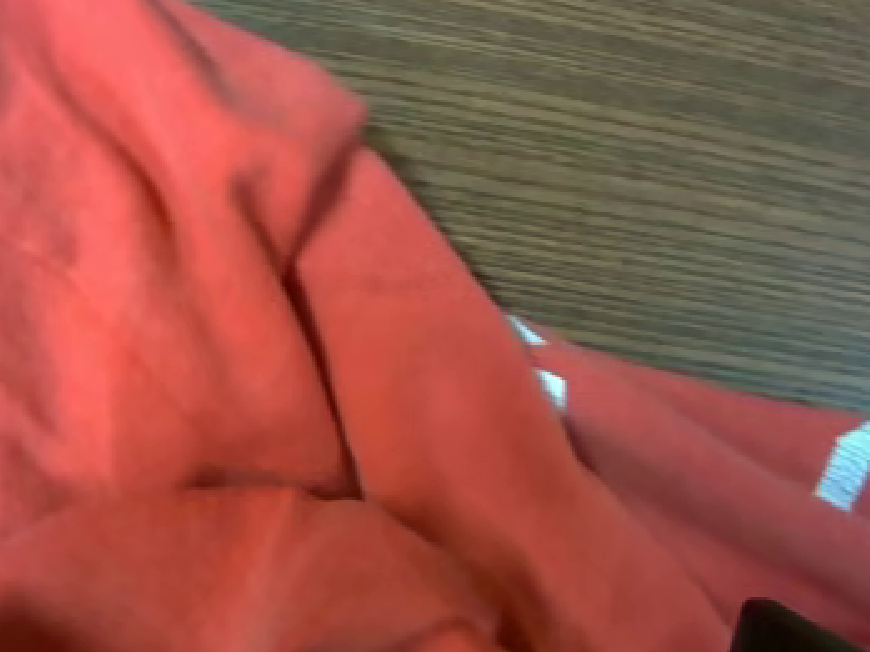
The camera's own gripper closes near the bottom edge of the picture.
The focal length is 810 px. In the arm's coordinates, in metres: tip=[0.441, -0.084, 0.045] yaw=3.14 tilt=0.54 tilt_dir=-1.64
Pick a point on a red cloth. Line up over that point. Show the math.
Red cloth: at (101, 380)
Where the gripper would land: (327, 579)
Gap right in the image ≈ -0.039 m
Gap up in the image ≈ 0.033 m
Image right, in the arm's axes = (cos(yaw), sin(yaw)) = (cos(3.14), sin(3.14)) = (-1.000, 0.002)
Image up, in the arm's axes = (-sin(yaw), cos(yaw)) = (-0.002, -1.000)
Move = gap right × image right + gap up × image up = -0.039 × (-1.000, 0.002) + 0.033 × (-0.002, -1.000) = (0.039, -0.033) m
Goal = tip + move = (0.441, -0.084) + (0.039, -0.033) = (0.480, -0.117) m
Length of the move = √(0.039² + (-0.033)²) = 0.051 m
Already lined up (within 0.02 m)? 0.051 ≥ 0.02, so no
